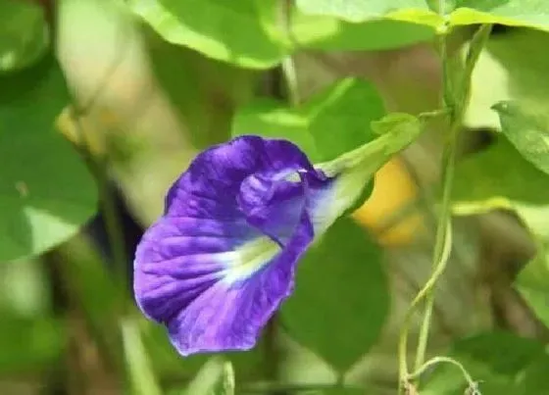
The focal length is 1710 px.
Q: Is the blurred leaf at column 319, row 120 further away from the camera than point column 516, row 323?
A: No.
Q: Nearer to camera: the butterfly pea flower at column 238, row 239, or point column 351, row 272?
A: butterfly pea flower at column 238, row 239
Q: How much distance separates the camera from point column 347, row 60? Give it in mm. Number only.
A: 537
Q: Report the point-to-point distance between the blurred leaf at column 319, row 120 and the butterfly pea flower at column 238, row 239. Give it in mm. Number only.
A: 55
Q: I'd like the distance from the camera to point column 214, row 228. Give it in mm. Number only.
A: 307
